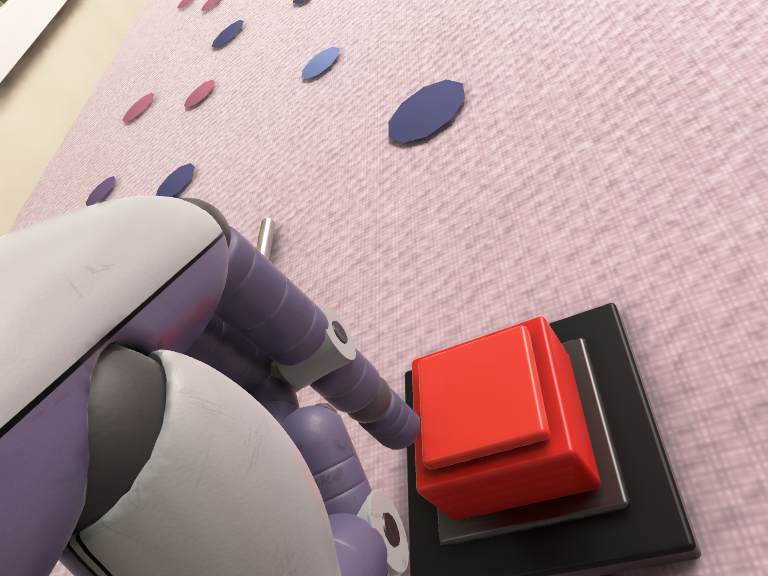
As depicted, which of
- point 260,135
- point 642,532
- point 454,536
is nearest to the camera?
point 642,532

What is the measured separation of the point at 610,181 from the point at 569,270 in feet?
0.183

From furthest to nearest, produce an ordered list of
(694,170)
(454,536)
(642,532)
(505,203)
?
(505,203) > (694,170) > (454,536) > (642,532)

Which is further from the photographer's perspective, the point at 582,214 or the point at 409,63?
the point at 409,63

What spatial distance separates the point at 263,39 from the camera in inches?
28.99

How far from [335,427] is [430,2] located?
50.1cm

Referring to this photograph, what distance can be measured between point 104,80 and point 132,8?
0.882 metres

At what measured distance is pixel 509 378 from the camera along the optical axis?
209 millimetres

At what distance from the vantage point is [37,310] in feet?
0.237

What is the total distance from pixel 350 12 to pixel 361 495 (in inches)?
23.67

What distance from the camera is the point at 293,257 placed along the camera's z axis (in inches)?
16.48

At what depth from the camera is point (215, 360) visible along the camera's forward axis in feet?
0.522

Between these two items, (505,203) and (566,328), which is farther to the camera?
(505,203)

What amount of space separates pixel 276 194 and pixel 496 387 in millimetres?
321

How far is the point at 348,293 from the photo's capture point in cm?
36.4

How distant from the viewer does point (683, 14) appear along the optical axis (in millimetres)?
353

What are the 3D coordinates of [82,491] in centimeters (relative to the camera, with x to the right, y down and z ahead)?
(-3.4, 2.3, 6.9)

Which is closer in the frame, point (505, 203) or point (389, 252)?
point (505, 203)

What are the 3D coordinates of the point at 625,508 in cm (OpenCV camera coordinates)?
(7.9, 7.2, 20.1)

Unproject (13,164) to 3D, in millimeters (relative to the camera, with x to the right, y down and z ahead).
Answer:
(-748, -249, 1240)

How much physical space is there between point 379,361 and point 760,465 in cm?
17.3

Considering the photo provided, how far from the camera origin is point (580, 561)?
0.201 meters

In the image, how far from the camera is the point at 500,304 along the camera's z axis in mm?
297
